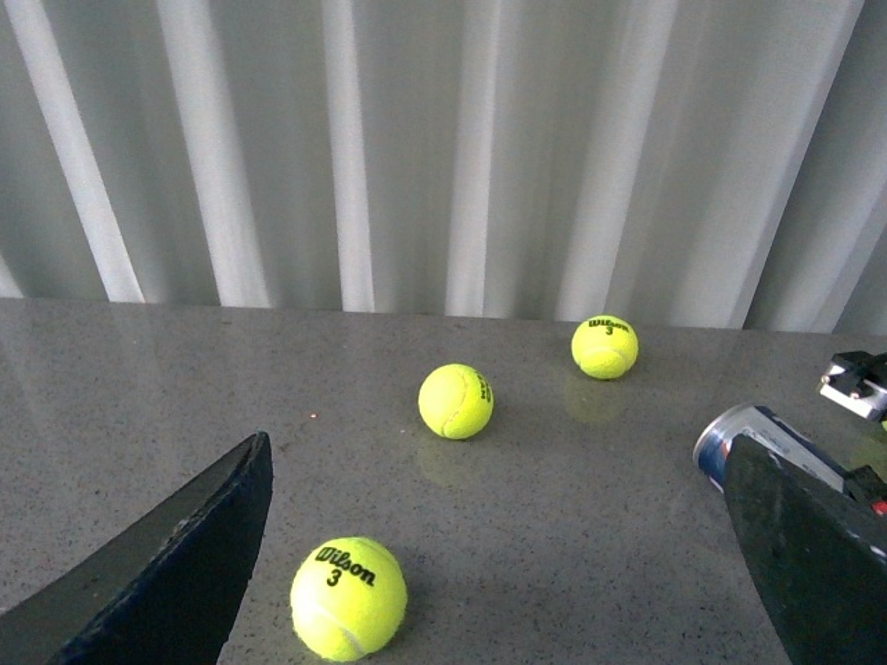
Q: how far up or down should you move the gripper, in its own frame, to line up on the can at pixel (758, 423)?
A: down by 181 millimeters
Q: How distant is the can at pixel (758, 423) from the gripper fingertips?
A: 371 millimeters
